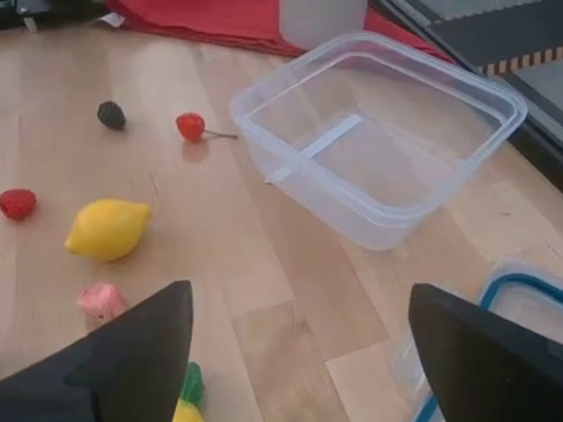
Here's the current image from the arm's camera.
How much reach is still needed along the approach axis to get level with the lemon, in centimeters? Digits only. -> 18.6
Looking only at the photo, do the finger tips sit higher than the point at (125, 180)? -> no
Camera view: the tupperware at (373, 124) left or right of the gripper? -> right
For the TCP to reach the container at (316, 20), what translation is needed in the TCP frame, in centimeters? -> right by 4.4, up by 10.9 and forward by 41.7
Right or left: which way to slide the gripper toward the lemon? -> left
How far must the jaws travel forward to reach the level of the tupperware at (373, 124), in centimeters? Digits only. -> 32.8
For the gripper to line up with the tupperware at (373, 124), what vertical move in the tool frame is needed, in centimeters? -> up by 1.1
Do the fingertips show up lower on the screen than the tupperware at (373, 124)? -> yes
